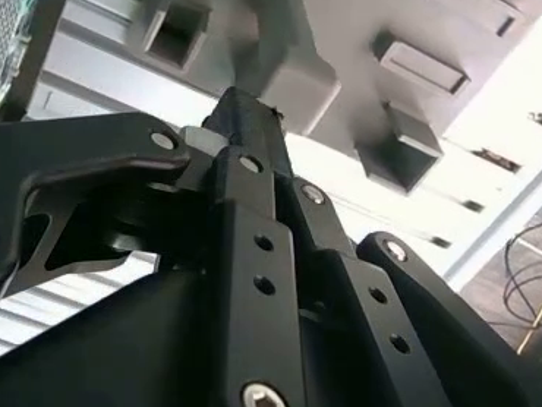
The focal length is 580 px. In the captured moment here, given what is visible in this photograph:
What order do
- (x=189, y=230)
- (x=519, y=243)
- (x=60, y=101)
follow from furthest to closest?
(x=519, y=243) > (x=60, y=101) > (x=189, y=230)

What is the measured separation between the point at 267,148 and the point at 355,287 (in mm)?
57

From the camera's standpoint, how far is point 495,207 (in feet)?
1.49

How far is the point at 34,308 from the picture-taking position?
0.49 metres

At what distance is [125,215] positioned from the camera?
0.363 feet

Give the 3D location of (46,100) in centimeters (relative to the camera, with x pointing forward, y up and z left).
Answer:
(37.6, 7.0, 15.3)

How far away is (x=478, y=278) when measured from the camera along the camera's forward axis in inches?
66.01

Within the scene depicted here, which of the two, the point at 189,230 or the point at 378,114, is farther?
the point at 378,114

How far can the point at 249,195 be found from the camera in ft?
0.38

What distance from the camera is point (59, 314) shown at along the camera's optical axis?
49.5 centimetres

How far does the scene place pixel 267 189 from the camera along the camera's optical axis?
121 millimetres

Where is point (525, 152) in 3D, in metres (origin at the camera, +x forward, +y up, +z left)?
(0.424, 0.036, -0.176)

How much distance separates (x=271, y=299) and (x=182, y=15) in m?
0.28

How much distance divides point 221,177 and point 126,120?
0.87 inches

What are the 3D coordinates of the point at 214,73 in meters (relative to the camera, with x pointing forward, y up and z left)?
(0.366, 0.083, 0.036)

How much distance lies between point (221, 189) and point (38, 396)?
0.06 m

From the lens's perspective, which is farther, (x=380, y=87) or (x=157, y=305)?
(x=380, y=87)

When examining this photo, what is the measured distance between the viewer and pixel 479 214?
1.500ft

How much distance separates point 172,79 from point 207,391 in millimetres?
327

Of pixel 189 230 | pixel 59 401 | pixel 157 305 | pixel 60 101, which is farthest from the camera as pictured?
pixel 60 101

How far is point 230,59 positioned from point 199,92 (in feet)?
0.11

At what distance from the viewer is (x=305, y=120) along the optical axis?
23.4 centimetres

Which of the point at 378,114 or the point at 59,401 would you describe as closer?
the point at 59,401
